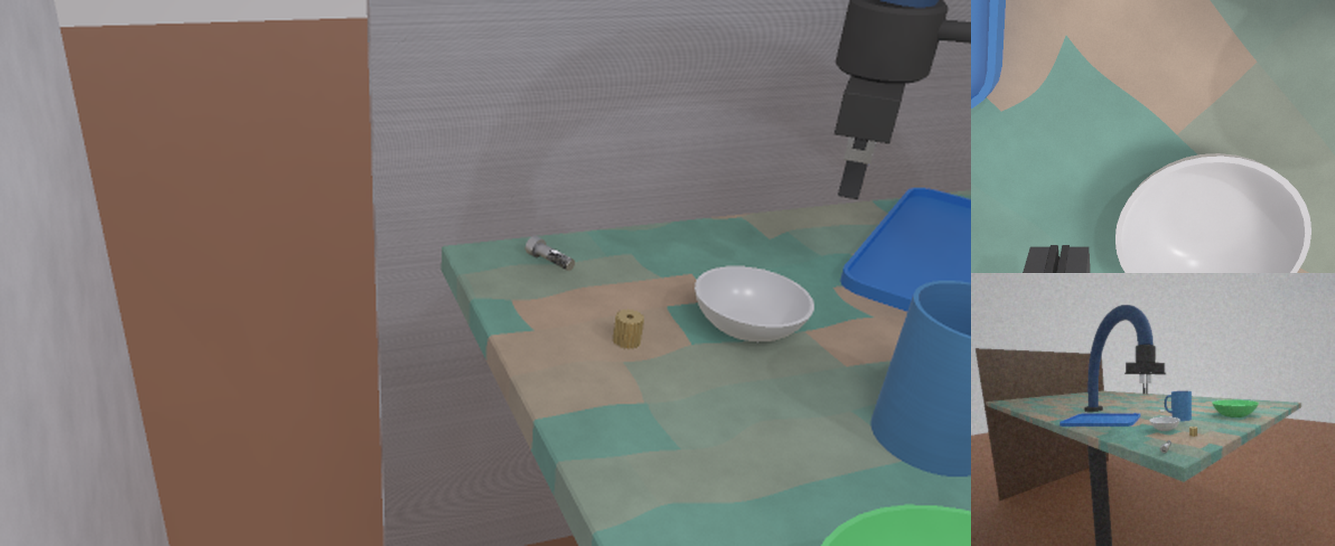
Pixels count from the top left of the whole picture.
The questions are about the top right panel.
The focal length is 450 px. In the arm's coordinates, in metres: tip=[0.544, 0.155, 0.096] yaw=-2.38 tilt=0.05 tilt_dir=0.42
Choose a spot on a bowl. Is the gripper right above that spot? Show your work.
Bowl: pixel (1213, 234)
Where the gripper would land: (1097, 126)
Error right in the image ≈ 0.063 m
Error up in the image ≈ -0.063 m
Image right, in the arm's axes = (cos(yaw), sin(yaw)) = (cos(-2.38), sin(-2.38)) = (-0.724, -0.690)
Image up, in the arm's axes = (-sin(yaw), cos(yaw)) = (0.690, -0.724)
Move = error right * image right + error up * image up = 0.063 * (-0.724, -0.690) + (-0.063) * (0.690, -0.724) = (-0.089, 0.002) m
New position = tip + move = (0.544, 0.155) + (-0.089, 0.002) = (0.455, 0.157) m
Distance to move = sqrt((-0.089)^2 + 0.002^2) = 0.089 m
Lined up (within 0.02 m)? 0.089 >= 0.02, so no
